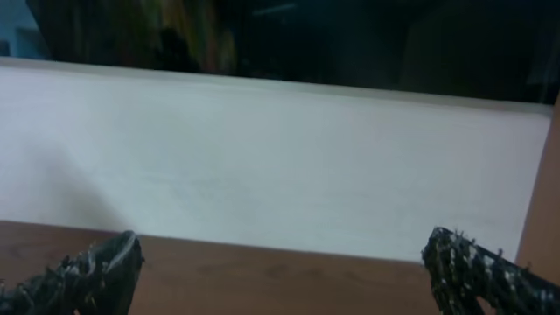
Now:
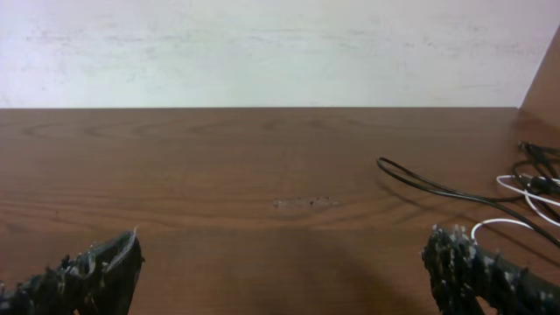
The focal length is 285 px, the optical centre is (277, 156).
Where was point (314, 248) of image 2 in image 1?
out of view
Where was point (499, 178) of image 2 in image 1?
out of view
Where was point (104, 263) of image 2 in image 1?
on the gripper
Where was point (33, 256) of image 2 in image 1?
out of view
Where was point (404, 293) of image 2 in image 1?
out of view
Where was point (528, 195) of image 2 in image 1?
out of view
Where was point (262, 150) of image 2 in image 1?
[266, 303]
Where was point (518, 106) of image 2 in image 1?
hidden
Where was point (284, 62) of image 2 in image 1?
[293, 212]
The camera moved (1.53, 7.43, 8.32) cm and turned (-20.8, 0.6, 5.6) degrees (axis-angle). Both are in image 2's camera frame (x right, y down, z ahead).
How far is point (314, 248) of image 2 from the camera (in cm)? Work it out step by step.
In image 1: out of view, so can't triangulate
Depth by eye: about 30.0 cm
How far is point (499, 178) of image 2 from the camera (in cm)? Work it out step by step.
In image 1: out of view, so can't triangulate
Depth by eye: about 40.4 cm
